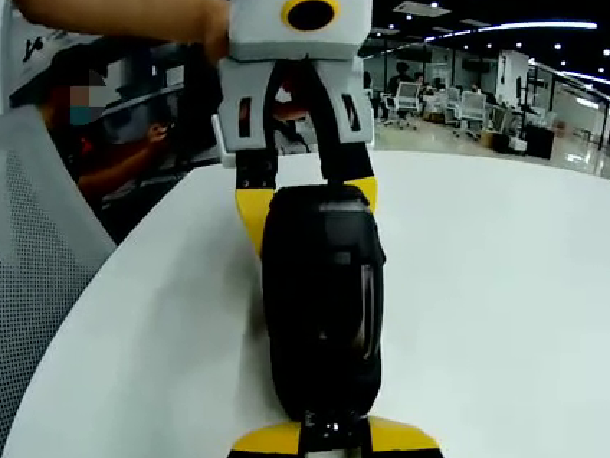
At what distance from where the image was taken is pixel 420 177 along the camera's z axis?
0.400m

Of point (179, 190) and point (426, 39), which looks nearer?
point (179, 190)

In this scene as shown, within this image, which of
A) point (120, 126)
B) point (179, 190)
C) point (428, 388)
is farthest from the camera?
point (120, 126)

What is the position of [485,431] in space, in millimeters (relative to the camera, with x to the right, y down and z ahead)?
(83, 92, 99)

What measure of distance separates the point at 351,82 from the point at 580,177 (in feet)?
2.179

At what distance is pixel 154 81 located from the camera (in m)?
1.268

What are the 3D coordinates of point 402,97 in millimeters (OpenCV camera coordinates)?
(1593, -2339, 4748)

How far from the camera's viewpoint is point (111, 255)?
27.5 centimetres

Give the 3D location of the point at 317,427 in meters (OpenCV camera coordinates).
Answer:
(0.003, 0.077, 0.101)

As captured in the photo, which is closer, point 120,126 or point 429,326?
point 429,326

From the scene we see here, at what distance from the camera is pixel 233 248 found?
26.3cm

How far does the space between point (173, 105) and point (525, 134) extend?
4.421m

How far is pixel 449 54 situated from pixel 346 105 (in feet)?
20.768

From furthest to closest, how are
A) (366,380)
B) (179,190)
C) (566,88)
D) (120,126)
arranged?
(566,88) > (120,126) > (179,190) > (366,380)

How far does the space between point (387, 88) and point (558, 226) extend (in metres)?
5.856

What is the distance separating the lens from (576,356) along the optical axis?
12.2 cm

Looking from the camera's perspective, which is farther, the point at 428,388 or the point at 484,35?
the point at 484,35

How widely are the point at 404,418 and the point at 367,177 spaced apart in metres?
0.134

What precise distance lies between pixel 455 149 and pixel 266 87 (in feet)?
12.819

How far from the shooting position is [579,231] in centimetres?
26.2

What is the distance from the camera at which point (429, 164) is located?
1.516 feet

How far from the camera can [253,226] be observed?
0.526 feet

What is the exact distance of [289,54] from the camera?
0.519 ft
